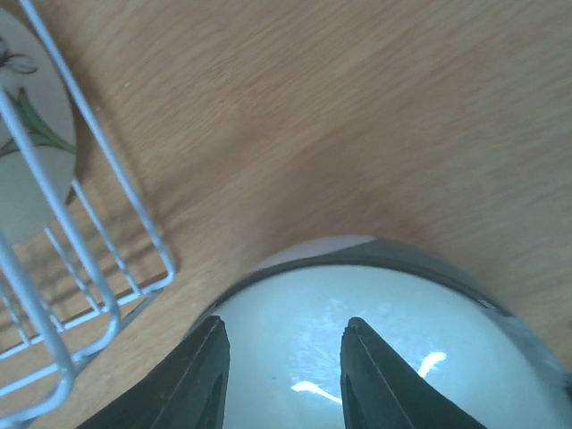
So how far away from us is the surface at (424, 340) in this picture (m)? 0.14 metres.
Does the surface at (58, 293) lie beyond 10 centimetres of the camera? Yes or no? Yes.
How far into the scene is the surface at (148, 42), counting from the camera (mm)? 158 millimetres.
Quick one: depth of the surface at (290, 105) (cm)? 15 centimetres.
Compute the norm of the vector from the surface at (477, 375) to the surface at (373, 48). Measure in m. 0.13 metres.
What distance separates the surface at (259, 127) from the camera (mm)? 151 millimetres.
